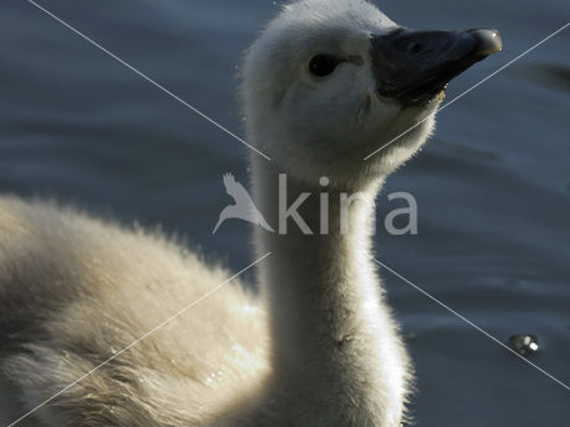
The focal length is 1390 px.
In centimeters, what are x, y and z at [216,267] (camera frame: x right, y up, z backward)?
(-26, -21, -542)

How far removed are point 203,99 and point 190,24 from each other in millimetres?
643

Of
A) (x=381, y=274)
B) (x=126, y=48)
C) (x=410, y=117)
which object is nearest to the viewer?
(x=410, y=117)

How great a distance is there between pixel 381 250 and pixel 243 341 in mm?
1285

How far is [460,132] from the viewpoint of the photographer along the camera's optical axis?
662cm

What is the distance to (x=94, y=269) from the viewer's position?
469cm

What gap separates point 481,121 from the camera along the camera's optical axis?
669cm

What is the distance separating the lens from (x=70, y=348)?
14.8ft

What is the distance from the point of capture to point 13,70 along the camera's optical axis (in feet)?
22.7

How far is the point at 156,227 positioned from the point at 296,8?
183 centimetres

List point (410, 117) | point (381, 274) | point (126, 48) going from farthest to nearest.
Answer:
point (126, 48)
point (381, 274)
point (410, 117)

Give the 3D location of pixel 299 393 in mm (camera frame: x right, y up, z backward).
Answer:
(46, -582, -4484)

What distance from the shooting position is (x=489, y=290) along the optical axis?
575cm

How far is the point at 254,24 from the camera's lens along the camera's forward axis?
7.16m

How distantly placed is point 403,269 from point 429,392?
0.79 metres

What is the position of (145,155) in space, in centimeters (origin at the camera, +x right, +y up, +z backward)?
(-64, 27, -643)

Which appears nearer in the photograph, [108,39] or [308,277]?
[308,277]

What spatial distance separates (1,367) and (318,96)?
1327 millimetres

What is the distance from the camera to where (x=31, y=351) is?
4472 mm

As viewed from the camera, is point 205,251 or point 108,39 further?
point 108,39

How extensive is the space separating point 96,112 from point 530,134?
207cm

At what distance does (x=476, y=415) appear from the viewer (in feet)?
16.7

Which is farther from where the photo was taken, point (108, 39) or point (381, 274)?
point (108, 39)
